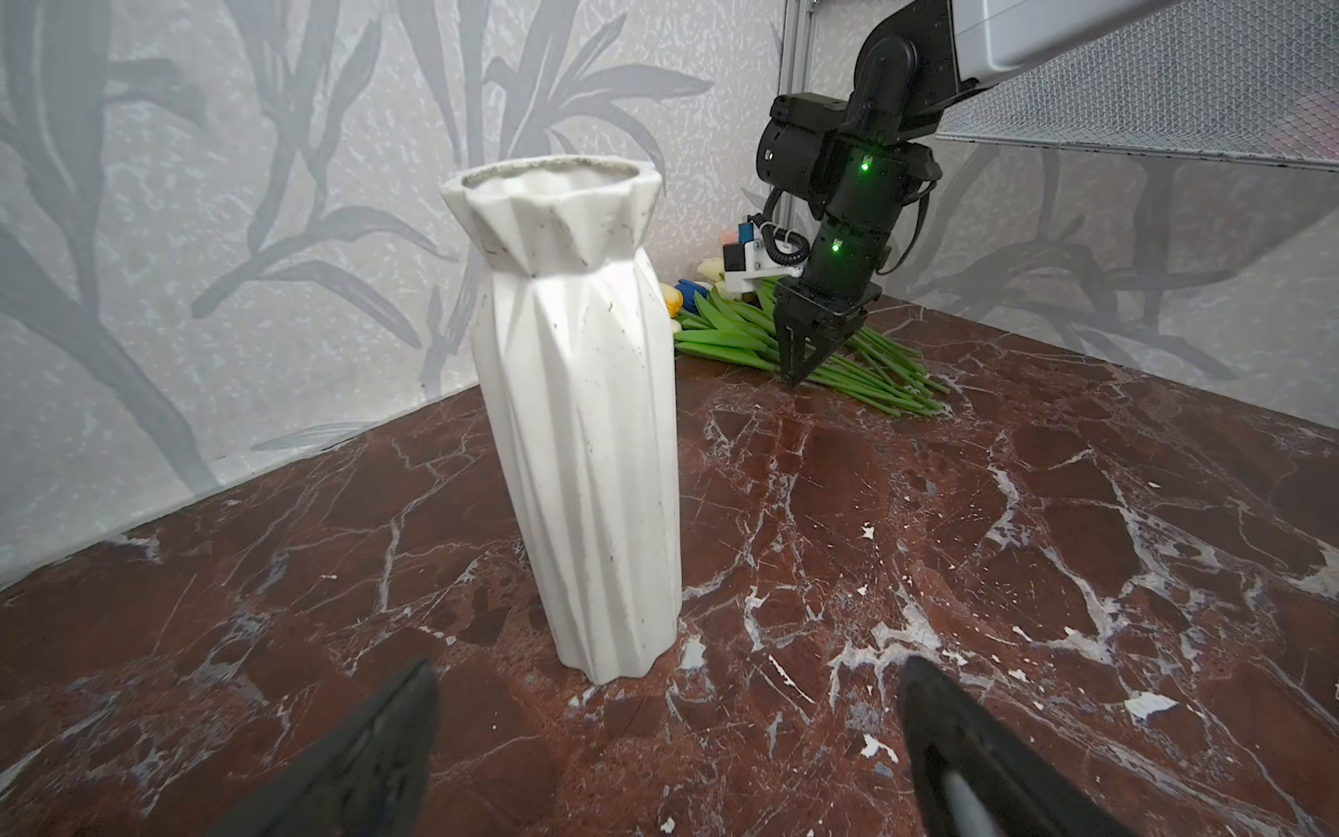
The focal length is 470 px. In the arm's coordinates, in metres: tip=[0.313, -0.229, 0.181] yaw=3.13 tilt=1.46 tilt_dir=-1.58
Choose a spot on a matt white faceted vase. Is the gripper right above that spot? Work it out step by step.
Matt white faceted vase: at (574, 344)
Going straight down, the gripper lands: below the picture
Gap right in the picture ~ -0.028 m
Gap up in the picture ~ 0.093 m
Picture right, in the arm's axes = (cos(yaw), sin(yaw)) = (cos(3.13), sin(3.13)) = (-1.000, 0.012)
Picture up, in the arm's axes = (-sin(yaw), cos(yaw)) = (-0.012, -1.000)
Move = gap right * picture right + gap up * picture up = -0.028 * (-1.000, 0.012) + 0.093 * (-0.012, -1.000) = (0.027, -0.093) m
Target = tip + move = (0.313, -0.229) + (0.027, -0.093) = (0.340, -0.322) m
Length of the move = sqrt(0.027**2 + (-0.093)**2) = 0.097 m
Lined up (within 0.02 m)? 0.097 >= 0.02, so no
